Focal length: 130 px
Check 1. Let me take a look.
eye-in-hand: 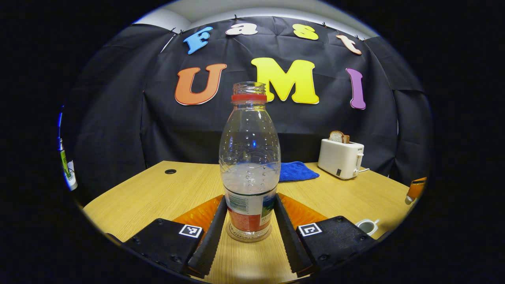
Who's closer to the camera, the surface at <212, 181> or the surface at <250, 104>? The surface at <250, 104>.
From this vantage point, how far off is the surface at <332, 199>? ~26.2 cm.
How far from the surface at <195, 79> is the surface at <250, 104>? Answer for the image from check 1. ~62.4 cm.
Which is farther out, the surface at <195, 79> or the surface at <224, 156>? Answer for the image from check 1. The surface at <195, 79>.
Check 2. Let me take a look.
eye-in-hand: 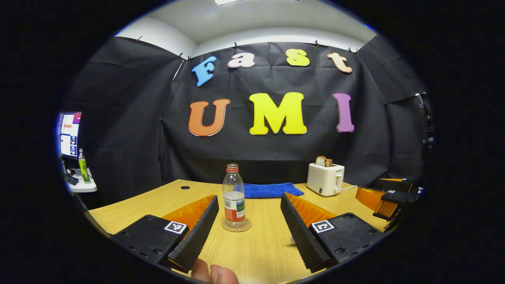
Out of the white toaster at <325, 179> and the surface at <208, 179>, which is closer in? The white toaster at <325, 179>.
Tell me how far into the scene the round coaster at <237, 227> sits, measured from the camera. ~27.6 cm.
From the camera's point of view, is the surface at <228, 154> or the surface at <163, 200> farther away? The surface at <228, 154>.
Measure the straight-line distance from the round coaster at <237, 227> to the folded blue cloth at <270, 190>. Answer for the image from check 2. ~31.8 cm.
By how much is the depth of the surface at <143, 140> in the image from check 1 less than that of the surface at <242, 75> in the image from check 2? 21.9 cm.
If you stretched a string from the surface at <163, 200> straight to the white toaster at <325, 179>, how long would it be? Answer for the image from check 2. ~70.4 cm.
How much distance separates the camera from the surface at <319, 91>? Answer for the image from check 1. ~54.4 cm.
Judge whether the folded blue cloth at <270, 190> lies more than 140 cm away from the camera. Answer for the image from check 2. No.
